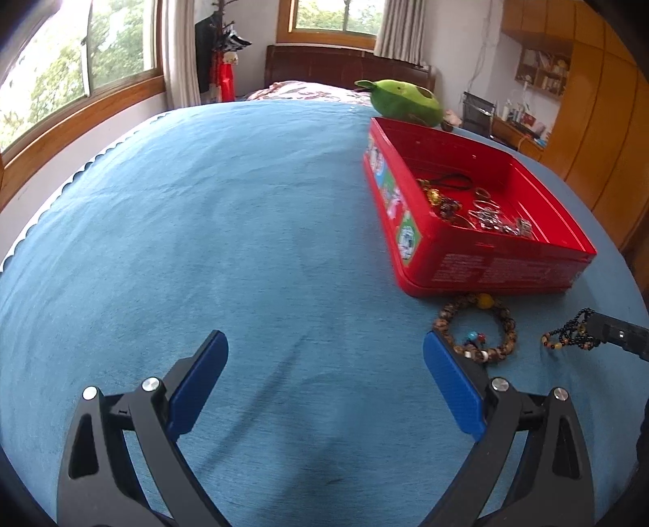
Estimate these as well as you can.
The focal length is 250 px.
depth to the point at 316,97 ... 1822 millimeters.
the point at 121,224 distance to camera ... 201 millimeters.
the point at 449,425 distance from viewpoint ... 115 millimeters.
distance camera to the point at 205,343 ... 93 millimeters.
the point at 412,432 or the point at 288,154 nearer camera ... The point at 412,432.
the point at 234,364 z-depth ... 132 millimeters.
